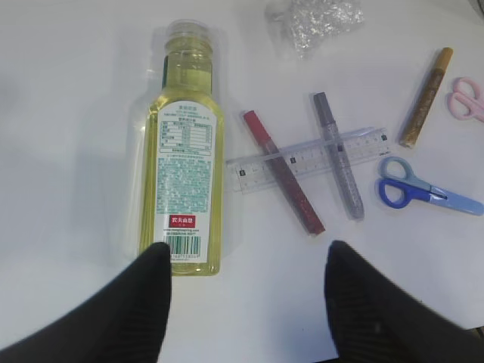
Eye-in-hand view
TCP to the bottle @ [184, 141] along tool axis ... 16cm
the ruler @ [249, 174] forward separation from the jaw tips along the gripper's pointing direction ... 21cm
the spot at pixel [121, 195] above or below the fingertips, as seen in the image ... above
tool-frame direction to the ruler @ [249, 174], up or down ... down
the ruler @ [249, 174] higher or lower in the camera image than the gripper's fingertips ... higher
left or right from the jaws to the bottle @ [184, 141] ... left
